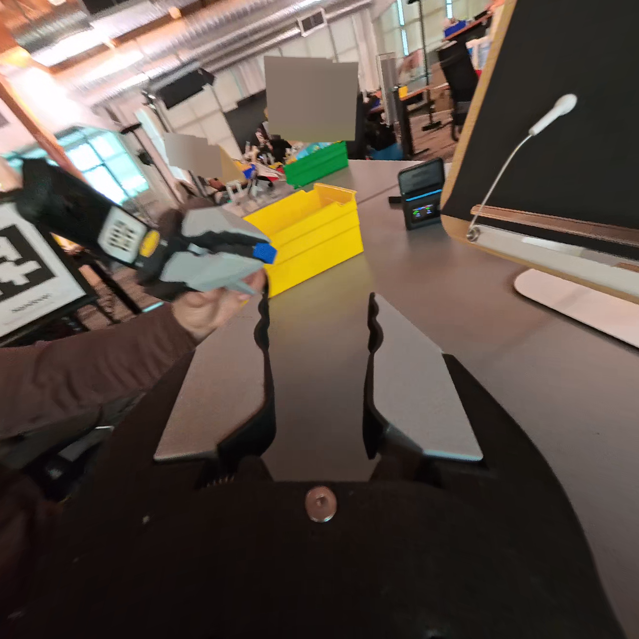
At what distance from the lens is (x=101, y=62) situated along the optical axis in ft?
13.968

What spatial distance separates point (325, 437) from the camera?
0.232m

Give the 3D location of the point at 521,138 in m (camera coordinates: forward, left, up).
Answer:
(0.201, -0.152, 0.136)

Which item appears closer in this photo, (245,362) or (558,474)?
(245,362)

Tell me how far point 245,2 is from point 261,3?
0.290 m

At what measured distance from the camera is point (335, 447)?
22.1 cm

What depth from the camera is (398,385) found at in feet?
0.262

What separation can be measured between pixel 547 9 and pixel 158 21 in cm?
652.0

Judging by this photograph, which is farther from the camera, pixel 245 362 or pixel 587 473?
pixel 587 473

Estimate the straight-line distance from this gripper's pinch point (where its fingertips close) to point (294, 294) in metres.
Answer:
0.305

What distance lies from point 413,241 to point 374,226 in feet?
0.439

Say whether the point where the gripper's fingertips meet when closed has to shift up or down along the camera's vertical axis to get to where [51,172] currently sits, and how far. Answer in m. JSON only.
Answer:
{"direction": "up", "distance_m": 0.088}

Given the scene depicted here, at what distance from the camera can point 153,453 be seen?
0.202 ft

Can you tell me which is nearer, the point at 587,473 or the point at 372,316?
the point at 372,316

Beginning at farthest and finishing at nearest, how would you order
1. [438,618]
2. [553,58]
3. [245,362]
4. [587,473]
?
[553,58], [587,473], [245,362], [438,618]

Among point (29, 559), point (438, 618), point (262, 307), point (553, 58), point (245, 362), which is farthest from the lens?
point (29, 559)

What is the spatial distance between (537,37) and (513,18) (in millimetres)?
36

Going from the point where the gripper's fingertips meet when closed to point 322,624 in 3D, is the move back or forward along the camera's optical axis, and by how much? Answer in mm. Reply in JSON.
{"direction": "back", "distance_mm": 116}

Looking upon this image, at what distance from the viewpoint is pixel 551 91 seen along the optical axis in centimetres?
18.3

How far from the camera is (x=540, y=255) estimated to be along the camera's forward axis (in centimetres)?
17.5

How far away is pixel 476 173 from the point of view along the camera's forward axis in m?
0.238

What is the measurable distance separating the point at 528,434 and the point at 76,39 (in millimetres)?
5353

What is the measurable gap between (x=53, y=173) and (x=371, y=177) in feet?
2.823

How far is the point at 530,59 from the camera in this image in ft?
0.641

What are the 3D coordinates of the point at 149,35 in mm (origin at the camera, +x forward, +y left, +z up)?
(4249, 2687, 4497)

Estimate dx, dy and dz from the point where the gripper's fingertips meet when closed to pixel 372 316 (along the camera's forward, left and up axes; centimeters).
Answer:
(-3.2, -2.4, -1.3)

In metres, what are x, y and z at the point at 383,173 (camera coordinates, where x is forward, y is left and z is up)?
(0.867, -0.207, 0.473)
